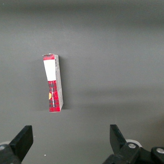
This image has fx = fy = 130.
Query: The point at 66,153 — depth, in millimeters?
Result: 611 mm or so.
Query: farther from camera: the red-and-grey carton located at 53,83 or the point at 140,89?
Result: The point at 140,89 is further away.
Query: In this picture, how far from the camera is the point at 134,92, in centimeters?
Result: Roughly 55.9 cm.
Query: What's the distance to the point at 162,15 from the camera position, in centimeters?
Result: Estimated at 50.3 cm.
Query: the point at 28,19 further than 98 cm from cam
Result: no
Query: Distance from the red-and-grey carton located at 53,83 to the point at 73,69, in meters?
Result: Just about 0.109 m.
